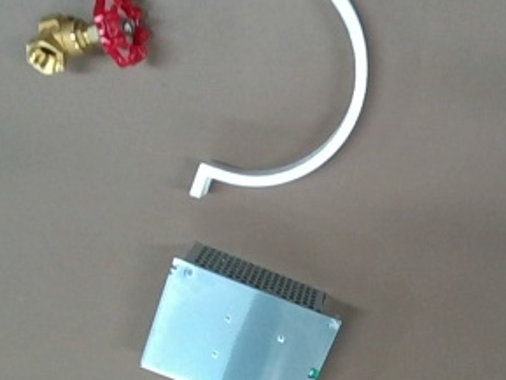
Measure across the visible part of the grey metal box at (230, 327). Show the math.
Actual size ≈ 13.0 cm
Edge pixels: (160, 301), (325, 362)
Size in the image = √((325 − 160)² + (362 − 301)²) = 176 px
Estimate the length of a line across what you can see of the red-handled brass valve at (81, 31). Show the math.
Actual size ≈ 7.0 cm
Edge pixels: (37, 36), (145, 25)
Size in the image = √((145 − 37)² + (36 − 25)²) = 109 px
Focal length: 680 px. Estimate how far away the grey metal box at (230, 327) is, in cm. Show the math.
Depth = focal length × actual size ÷ size in the image = 680 × 13.0 ÷ 176 = 50.2 cm
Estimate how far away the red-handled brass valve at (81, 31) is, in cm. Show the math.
Depth = focal length × actual size ÷ size in the image = 680 × 7.0 ÷ 109 = 43.7 cm
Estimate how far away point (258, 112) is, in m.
0.49
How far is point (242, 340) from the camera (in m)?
0.51
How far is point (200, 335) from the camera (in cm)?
50.9
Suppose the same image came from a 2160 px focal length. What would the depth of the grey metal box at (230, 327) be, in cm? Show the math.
Depth = focal length × actual size ÷ size in the image = 2160 × 13.0 ÷ 176 = 159.5 cm
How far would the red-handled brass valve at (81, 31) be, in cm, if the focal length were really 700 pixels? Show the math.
Depth = focal length × actual size ÷ size in the image = 700 × 7.0 ÷ 109 = 45.0 cm
